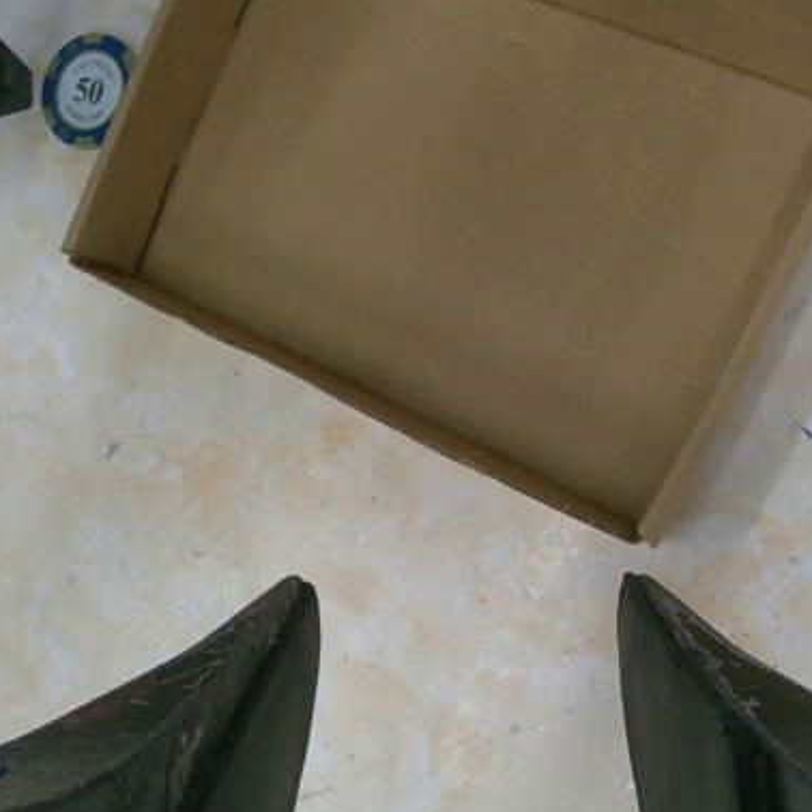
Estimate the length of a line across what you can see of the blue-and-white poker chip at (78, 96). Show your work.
True span ~ 3.9 cm
Edges: (60, 141), (103, 35)
Apparent span = sqrt((103 - 60)**2 + (141 - 35)**2) = 114 px
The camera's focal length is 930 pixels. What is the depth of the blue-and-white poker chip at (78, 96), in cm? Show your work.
Depth = focal length * true span / apparent span = 930 * 3.9 / 114 = 31.8 cm
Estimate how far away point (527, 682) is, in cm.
27.5
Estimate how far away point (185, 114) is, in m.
0.305
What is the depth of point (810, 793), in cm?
6.8
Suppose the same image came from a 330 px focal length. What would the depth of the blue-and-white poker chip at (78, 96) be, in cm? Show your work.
Depth = focal length * true span / apparent span = 330 * 3.9 / 114 = 11.3 cm
